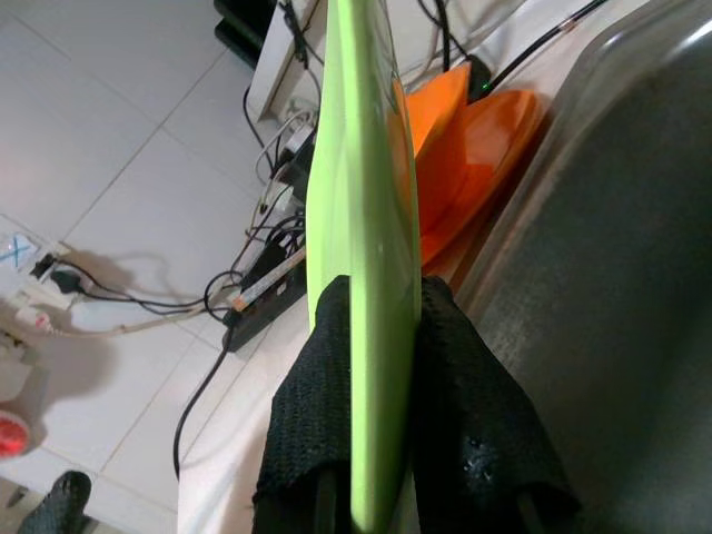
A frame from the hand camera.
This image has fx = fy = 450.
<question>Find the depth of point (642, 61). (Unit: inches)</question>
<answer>Approximately 9.2 inches</answer>
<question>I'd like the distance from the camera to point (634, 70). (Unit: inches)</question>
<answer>Approximately 9.2 inches</answer>
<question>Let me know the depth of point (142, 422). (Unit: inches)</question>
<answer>Approximately 32.0 inches</answer>
